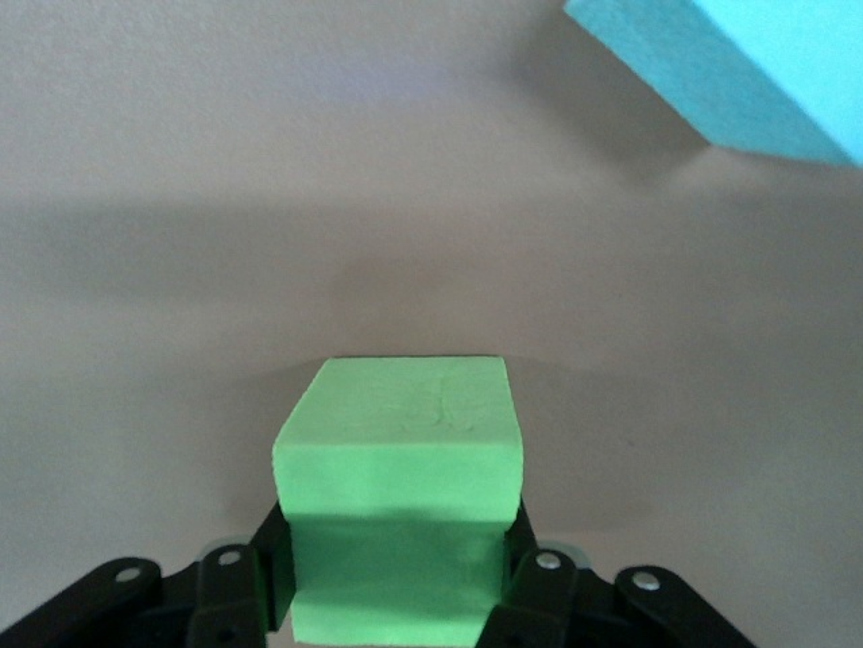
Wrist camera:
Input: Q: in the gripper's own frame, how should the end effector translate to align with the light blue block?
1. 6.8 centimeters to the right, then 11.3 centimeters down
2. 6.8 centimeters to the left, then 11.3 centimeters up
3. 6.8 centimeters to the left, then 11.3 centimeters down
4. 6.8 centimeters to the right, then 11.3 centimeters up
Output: 4.
